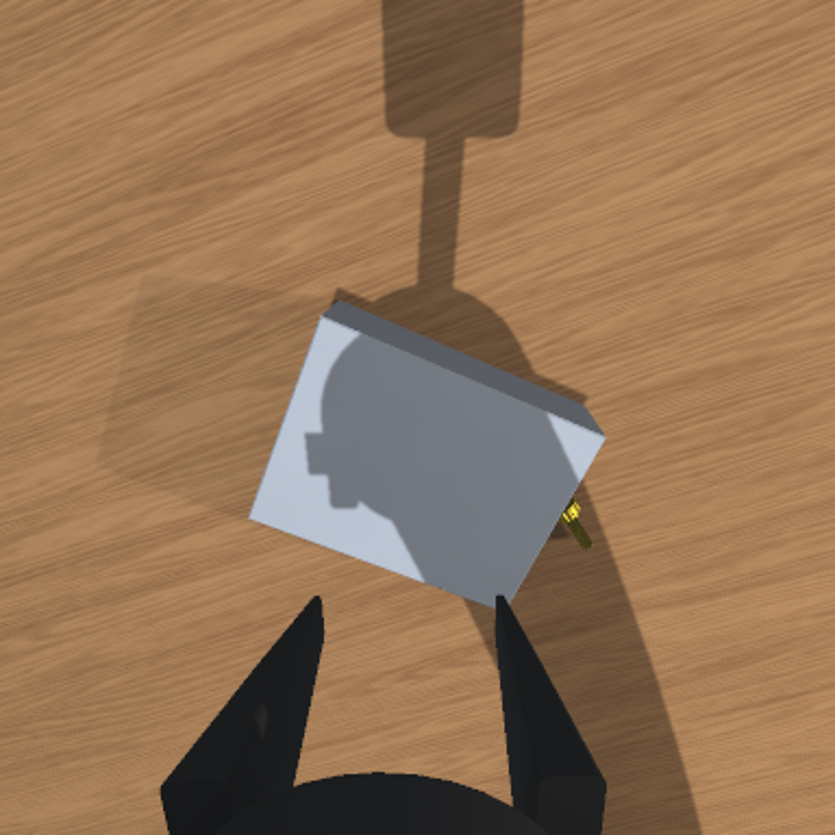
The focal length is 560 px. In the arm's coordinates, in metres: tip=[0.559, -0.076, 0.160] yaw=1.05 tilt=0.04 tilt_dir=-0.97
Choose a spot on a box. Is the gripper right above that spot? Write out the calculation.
Box: pixel (422, 457)
Spot straight below the gripper: (421, 495)
Gap right in the image ~ 0.002 m
Gap up in the image ~ 0.017 m
Image right, in the arm's axes = (cos(yaw), sin(yaw)) = (cos(1.05), sin(1.05)) = (0.498, 0.867)
Image up, in the arm's axes = (-sin(yaw), cos(yaw)) = (-0.867, 0.498)
Move = gap right * image right + gap up * image up = 0.002 * (0.498, 0.867) + 0.017 * (-0.867, 0.498) = (-0.014, 0.010) m
Target = tip + move = (0.559, -0.076) + (-0.014, 0.010) = (0.545, -0.066) m
Length of the move = sqrt((-0.014)**2 + 0.010**2) = 0.017 m
Lined up (within 0.02 m)? 0.017 < 0.02, so yes
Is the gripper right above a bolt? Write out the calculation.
Bolt: pixel (575, 525)
Spot straight below the gripper: (421, 495)
Gap right in the image ~ 0.074 m
Gap up in the image ~ -0.033 m
Image right, in the arm's axes = (cos(yaw), sin(yaw)) = (cos(1.05), sin(1.05)) = (0.498, 0.867)
Image up, in the arm's axes = (-sin(yaw), cos(yaw)) = (-0.867, 0.498)
Move = gap right * image right + gap up * image up = 0.074 * (0.498, 0.867) + (-0.033) * (-0.867, 0.498) = (0.065, 0.048) m
Target = tip + move = (0.559, -0.076) + (0.065, 0.048) = (0.624, -0.028) m
Length of the move = sqrt(0.065**2 + 0.048**2) = 0.081 m
Lined up (within 0.02 m)? 0.081 >= 0.02, so no
